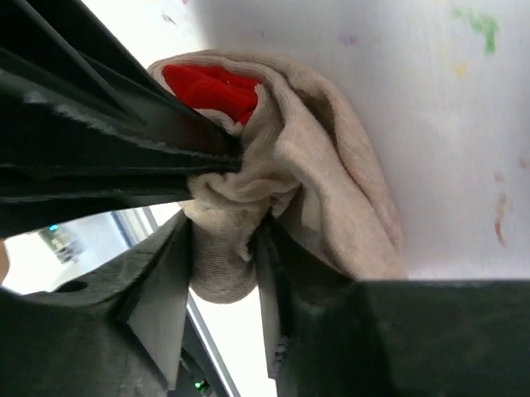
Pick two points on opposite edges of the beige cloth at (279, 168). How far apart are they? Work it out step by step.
Physical span: about 5.0 cm
Edges: (189, 186), (373, 150)
Span in pixels = sqrt((373 - 189)^2 + (186 - 150)^2) = 187 px
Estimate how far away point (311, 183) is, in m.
0.09
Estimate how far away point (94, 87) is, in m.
0.08
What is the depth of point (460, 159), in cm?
8.8
